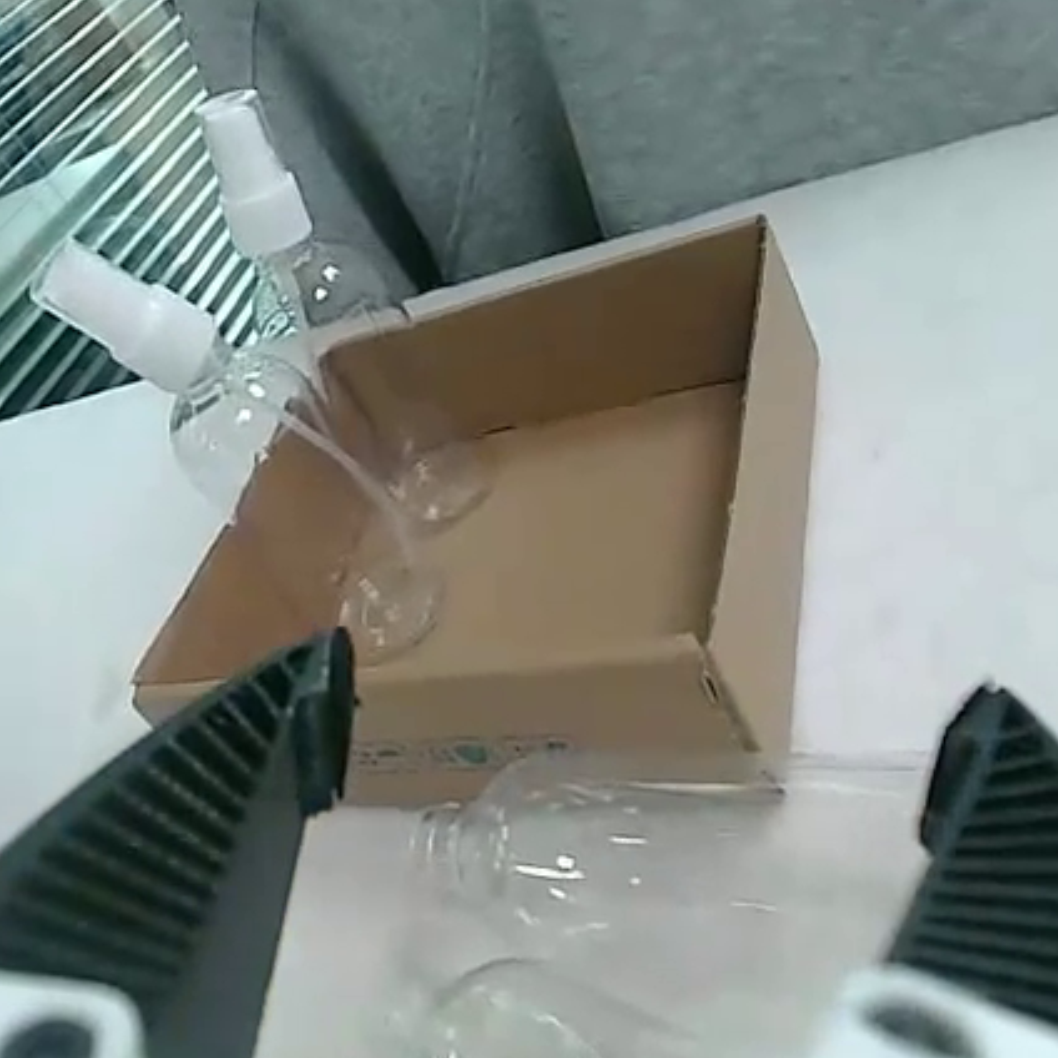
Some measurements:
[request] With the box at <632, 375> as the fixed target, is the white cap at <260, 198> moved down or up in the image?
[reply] down
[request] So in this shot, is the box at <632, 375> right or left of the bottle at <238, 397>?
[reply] right
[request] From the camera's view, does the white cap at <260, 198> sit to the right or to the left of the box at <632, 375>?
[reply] left
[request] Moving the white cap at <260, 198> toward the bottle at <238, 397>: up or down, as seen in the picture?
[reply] down
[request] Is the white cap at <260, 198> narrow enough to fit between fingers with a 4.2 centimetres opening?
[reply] Yep
